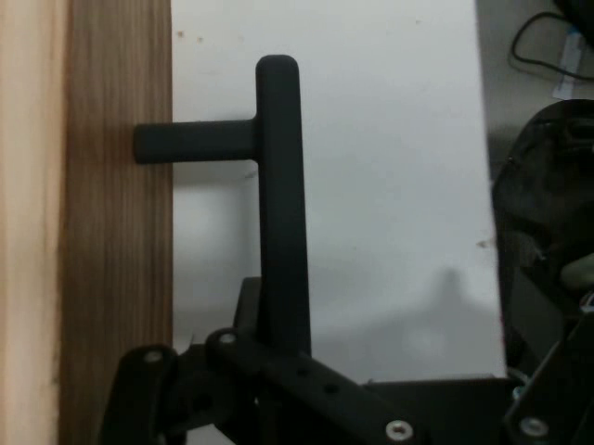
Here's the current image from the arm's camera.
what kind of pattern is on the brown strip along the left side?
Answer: wood grain streaks
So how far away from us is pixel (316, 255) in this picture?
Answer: 242 mm
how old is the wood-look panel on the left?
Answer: can't tell from the photo
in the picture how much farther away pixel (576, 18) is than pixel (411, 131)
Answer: 577 mm
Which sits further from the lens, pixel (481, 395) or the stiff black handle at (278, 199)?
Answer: the stiff black handle at (278, 199)
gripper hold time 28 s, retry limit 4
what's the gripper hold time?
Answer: 28 s
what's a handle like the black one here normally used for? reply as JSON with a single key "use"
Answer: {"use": "gripping to pull something open or closed"}
